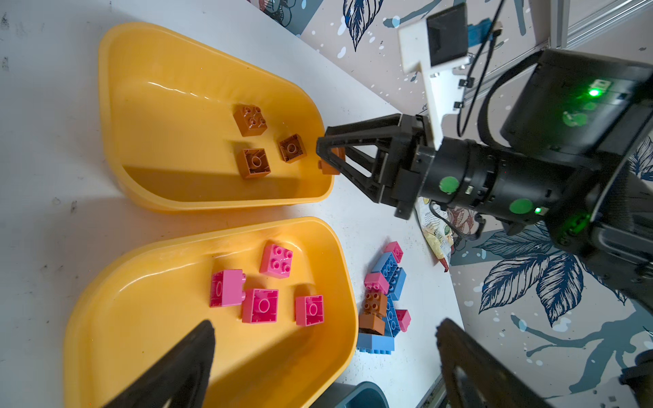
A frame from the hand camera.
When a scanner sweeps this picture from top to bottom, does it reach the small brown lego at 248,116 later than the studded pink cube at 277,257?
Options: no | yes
no

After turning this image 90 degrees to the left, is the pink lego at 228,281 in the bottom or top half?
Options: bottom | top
bottom

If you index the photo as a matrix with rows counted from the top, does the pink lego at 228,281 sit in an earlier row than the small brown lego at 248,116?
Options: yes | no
no

